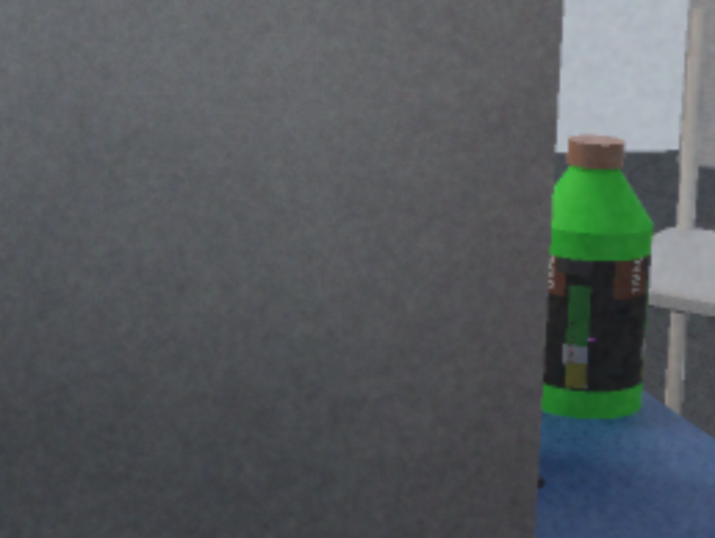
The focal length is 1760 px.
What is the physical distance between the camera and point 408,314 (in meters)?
0.626

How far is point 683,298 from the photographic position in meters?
2.508

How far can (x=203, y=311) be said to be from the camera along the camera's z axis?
619 millimetres

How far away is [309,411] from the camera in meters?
0.631

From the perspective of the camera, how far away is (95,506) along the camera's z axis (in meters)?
0.632

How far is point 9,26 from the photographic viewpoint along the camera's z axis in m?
0.587

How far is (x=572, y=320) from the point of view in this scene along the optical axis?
937 millimetres

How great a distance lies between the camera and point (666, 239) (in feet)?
9.283
